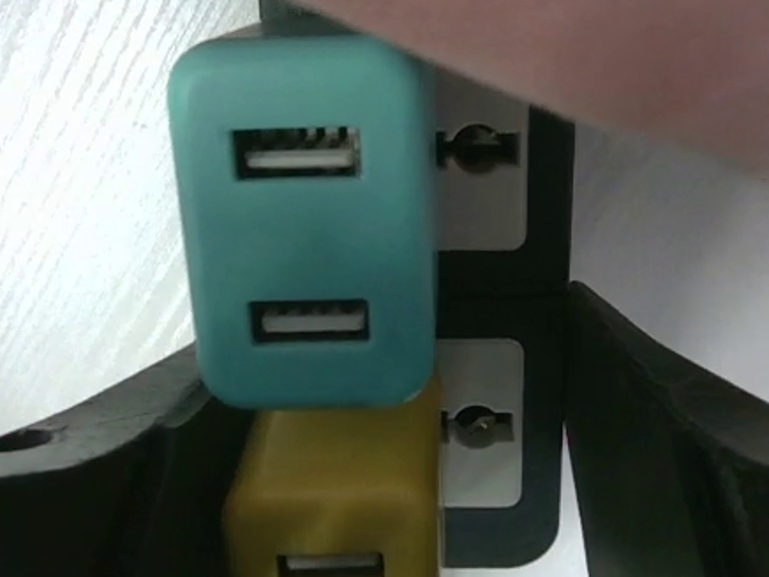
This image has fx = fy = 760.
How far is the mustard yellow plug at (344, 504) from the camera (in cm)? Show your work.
True size ≈ 2.5 cm
Opposite edges: (226, 504), (438, 504)
Size in the image = 438 - 226 = 212 px
Distance from the camera = focal length · true size / size in the image = 760 · 2.5 / 212 = 9.0 cm
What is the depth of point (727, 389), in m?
0.092
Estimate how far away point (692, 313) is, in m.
0.163
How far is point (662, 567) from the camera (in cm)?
8.0
